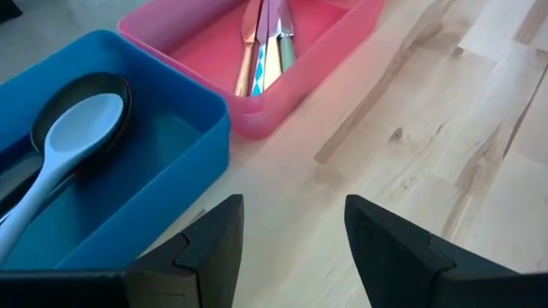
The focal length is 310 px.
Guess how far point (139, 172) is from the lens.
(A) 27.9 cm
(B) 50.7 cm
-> A
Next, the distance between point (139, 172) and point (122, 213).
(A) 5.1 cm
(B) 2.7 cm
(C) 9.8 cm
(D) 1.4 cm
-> C
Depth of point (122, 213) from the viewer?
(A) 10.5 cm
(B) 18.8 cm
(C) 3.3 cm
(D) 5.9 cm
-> B
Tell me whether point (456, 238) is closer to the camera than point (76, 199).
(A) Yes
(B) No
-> A
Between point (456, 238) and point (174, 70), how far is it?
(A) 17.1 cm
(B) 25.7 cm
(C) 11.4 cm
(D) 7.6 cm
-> B
